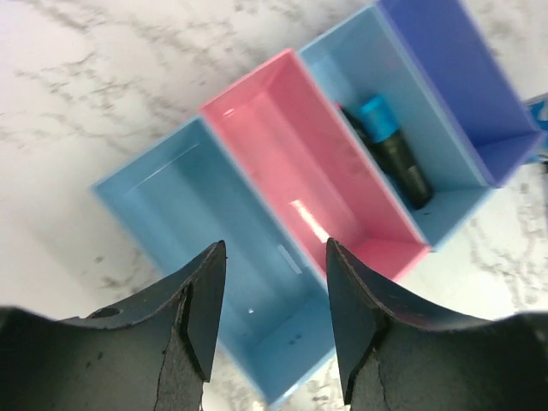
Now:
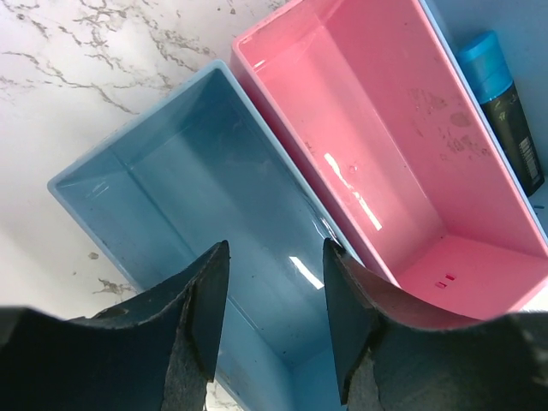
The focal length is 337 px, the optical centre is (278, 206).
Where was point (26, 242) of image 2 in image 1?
[50, 247]
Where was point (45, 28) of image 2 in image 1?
[71, 98]
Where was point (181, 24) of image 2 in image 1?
[167, 92]
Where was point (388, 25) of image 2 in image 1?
[301, 94]
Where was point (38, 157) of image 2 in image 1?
[61, 185]
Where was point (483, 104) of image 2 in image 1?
[378, 142]
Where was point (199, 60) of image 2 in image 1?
[180, 116]
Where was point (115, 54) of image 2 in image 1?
[119, 113]
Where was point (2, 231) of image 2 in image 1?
[32, 239]
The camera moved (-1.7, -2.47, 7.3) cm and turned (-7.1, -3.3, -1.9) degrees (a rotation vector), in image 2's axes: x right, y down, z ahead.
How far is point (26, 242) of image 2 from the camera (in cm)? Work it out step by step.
Match in image 1: (50, 247)
Lens distortion: small
Corrected for the turn = (50, 247) rotated by (7.1, 3.3, 1.9) degrees = (78, 197)
Disparity in x = 78 - 26 = 52 px
Pixels from centre = 78 - 278 = -200 px
Depth = (focal length * move right - pixels from centre * move ahead) / disparity = (337 * (-1.7) - (-200) * 7.3) / 52 = (-572.9 - (-1460)) / 52 = 887.1 / 52 = 17.1 cm
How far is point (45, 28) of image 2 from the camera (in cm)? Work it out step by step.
Match in image 1: (71, 98)
Lens distortion: small
Corrected for the turn = (71, 98) rotated by (7.1, 3.3, 1.9) degrees = (92, 48)
Disparity in x = 92 - 45 = 47 px
Pixels from centre = 92 - 278 = -186 px
Depth = (focal length * move right - pixels from centre * move ahead) / disparity = (337 * (-1.7) - (-186) * 7.3) / 47 = (-572.9 - (-1357.8)) / 47 = 784.9 / 47 = 16.7 cm
